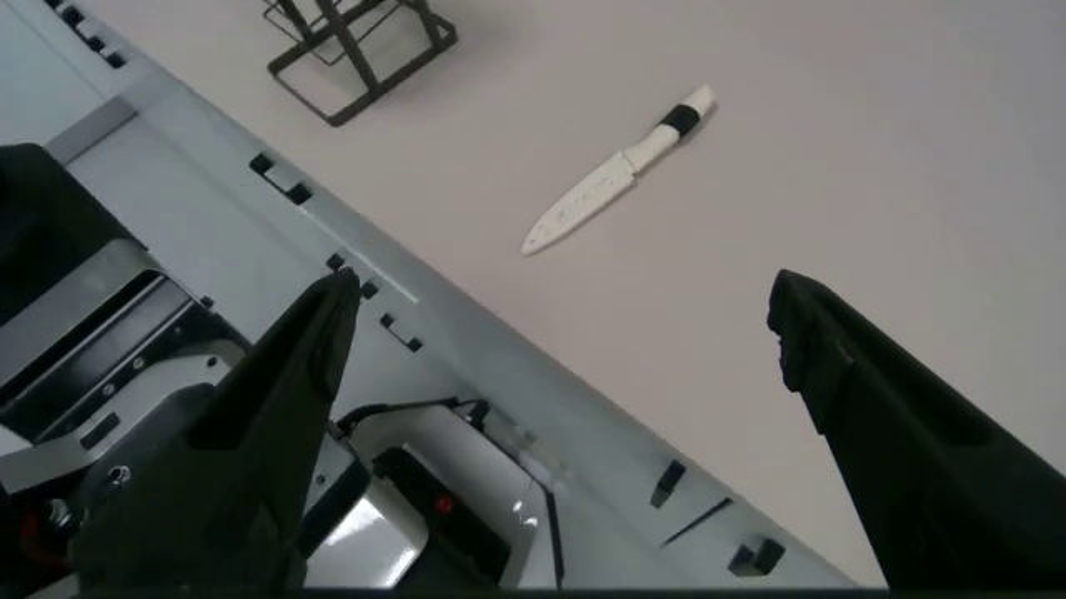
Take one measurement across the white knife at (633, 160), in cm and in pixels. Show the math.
Physical size: about 18.6 cm
Endpoints: (522, 252), (711, 97)
Size in the image = sqrt((711 - 522)^2 + (252 - 97)^2) = 244 px
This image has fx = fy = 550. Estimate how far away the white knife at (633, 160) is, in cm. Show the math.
Distance from the camera = focal length * physical size / size in the image = 550 * 18.6 / 244 = 41.9 cm
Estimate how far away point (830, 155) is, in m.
0.38
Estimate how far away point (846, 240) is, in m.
0.36
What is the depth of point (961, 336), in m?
0.32
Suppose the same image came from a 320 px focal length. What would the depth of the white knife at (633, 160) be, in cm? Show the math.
Distance from the camera = focal length * physical size / size in the image = 320 * 18.6 / 244 = 24.4 cm
